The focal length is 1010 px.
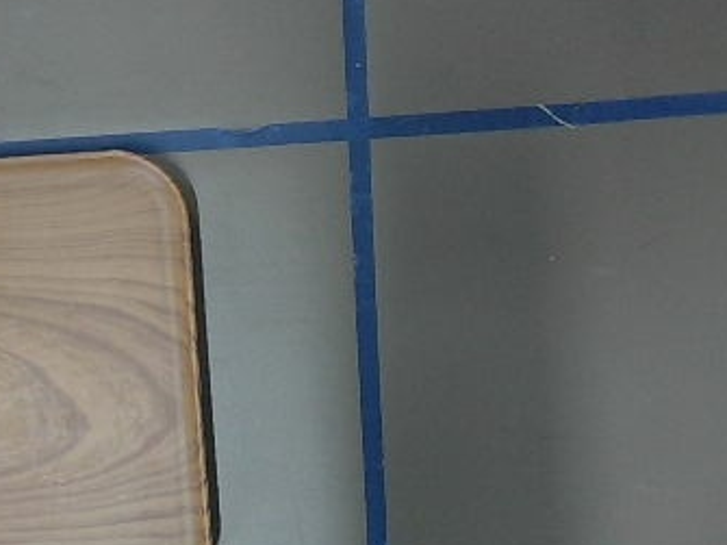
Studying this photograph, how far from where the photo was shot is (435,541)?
1.640 feet

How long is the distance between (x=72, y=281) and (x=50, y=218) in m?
0.031

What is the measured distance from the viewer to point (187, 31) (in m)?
0.465

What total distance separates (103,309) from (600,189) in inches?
9.49

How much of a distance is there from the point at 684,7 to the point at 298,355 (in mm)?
237

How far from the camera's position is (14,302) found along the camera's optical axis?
0.469m

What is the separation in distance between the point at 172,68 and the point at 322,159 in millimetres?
81

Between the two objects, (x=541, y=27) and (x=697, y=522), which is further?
(x=697, y=522)

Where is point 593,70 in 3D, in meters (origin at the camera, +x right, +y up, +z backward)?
(0.104, 0.092, -0.482)

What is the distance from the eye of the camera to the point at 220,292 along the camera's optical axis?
478 millimetres

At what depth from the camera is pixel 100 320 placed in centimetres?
47.3

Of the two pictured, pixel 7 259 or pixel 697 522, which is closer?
pixel 7 259

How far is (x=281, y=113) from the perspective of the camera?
47.2 centimetres

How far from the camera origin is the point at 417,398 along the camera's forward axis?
49.1 centimetres

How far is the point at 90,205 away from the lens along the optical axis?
1.534 ft

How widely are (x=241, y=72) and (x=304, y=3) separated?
0.042 m

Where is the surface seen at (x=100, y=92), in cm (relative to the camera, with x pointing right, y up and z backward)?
(-12.2, 8.4, -46.4)

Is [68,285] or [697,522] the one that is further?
[697,522]

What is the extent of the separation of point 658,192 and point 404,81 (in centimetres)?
13.0

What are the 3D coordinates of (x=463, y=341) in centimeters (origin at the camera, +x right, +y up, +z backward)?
(4.8, -3.4, -49.0)

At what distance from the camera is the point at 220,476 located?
0.487 metres
